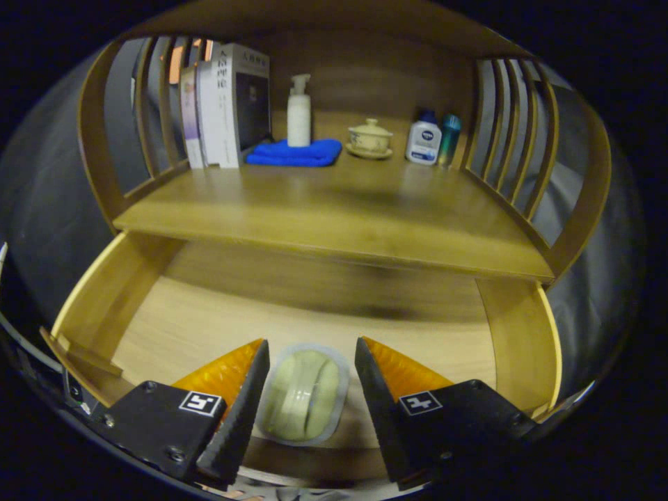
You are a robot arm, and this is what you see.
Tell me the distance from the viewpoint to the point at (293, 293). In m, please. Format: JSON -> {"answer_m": 0.264}
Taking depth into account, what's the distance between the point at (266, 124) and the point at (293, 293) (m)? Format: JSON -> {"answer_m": 0.373}
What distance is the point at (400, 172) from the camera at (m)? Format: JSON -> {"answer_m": 0.331}
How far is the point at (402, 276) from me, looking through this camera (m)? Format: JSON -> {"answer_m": 0.297}
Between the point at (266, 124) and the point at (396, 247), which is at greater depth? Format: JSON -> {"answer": "point at (266, 124)"}
